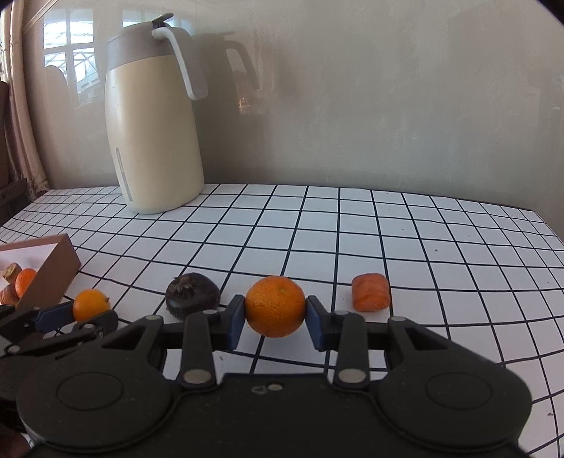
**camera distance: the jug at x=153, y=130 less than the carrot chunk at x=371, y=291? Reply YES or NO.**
NO

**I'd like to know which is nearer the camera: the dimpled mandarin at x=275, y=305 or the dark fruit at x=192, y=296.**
dimpled mandarin

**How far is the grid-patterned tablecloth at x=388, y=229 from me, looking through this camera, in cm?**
28.5

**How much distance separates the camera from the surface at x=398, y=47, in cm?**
26.8

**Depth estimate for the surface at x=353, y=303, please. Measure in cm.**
19.0

